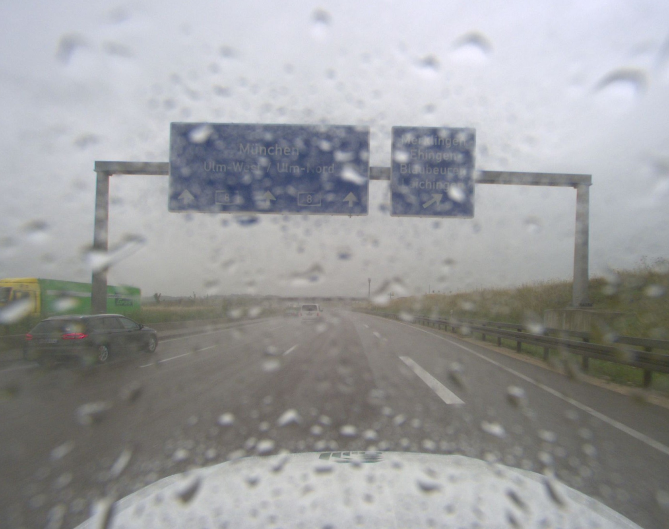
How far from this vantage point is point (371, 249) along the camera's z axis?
709 inches

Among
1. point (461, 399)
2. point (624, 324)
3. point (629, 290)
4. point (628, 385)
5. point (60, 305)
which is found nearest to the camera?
point (461, 399)

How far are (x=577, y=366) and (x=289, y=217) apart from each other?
1285 cm

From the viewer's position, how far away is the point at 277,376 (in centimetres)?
848

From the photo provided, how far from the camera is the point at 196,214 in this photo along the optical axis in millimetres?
18118

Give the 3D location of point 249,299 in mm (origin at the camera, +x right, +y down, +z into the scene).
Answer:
(-3924, 1617, 17865)

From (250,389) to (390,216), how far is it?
12557mm

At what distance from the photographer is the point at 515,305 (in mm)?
26491

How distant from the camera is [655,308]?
1242cm

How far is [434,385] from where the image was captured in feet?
23.1

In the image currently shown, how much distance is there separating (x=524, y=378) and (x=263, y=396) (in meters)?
5.23

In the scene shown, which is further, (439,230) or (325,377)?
(439,230)

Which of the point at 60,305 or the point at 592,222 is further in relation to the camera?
the point at 60,305

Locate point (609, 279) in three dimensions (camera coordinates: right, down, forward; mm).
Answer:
(14528, 800, 19998)

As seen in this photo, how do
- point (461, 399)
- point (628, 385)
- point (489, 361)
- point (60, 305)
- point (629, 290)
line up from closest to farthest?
point (461, 399), point (628, 385), point (489, 361), point (629, 290), point (60, 305)

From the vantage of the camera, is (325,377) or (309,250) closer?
(325,377)

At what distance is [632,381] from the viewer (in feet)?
24.3

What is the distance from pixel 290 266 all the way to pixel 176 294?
212 inches

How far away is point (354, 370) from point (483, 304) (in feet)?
92.5

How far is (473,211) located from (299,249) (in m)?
8.12

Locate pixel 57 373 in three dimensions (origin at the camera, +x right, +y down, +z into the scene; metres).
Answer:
(-6.76, 2.62, 9.37)

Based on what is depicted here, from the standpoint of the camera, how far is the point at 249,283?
18312 millimetres

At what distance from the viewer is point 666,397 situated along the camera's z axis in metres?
6.01
